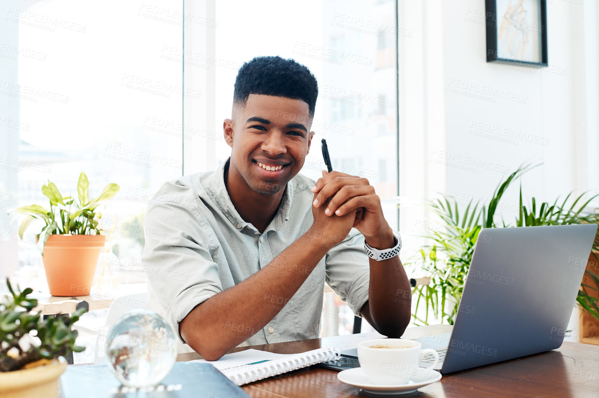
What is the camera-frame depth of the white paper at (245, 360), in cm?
93.4
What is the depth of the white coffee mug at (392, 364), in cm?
73.2
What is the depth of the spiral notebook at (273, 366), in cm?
85.9
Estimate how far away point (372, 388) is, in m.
0.738
